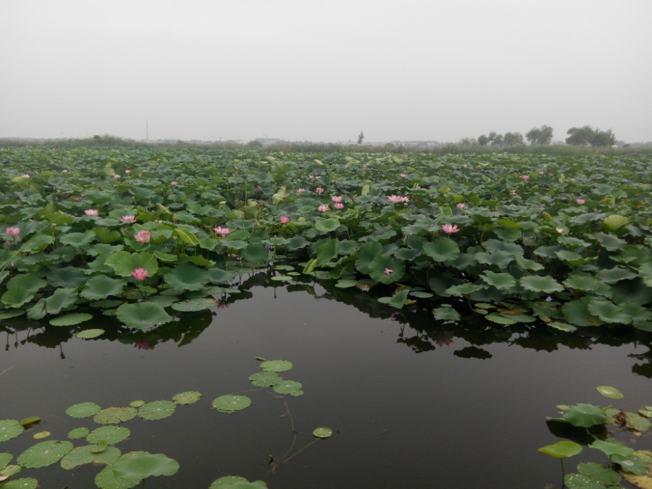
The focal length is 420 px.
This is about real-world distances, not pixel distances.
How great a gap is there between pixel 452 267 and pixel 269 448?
7.13 ft

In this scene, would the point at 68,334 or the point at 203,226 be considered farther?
the point at 203,226

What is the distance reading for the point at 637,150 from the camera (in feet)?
75.7

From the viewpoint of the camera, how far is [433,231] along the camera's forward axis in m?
3.06

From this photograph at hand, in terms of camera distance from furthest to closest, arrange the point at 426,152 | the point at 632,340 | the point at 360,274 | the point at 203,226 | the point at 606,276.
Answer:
the point at 426,152 → the point at 203,226 → the point at 360,274 → the point at 606,276 → the point at 632,340

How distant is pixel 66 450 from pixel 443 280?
2.36 meters

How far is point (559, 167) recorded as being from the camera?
10031 mm

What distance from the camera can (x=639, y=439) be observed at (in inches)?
60.1

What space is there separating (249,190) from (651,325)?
4819 millimetres

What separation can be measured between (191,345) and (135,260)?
2.60 feet

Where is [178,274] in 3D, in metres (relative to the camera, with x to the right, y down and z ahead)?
(-0.98, 0.20, 2.82)

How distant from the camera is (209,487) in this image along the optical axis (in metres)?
1.28

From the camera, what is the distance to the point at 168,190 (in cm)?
522

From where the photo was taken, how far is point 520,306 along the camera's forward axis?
272 cm

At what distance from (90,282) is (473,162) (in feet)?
32.8

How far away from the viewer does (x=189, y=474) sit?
1330 millimetres

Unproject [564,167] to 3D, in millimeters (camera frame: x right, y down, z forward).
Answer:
(5547, -1783, 9836)

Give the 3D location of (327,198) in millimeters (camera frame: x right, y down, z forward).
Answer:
(22, -625, 5746)

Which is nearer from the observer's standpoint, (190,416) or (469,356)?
(190,416)

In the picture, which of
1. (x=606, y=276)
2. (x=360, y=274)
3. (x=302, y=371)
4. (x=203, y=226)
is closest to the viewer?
(x=302, y=371)

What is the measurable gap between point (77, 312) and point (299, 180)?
4884mm

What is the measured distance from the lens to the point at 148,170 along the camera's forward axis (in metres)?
7.66
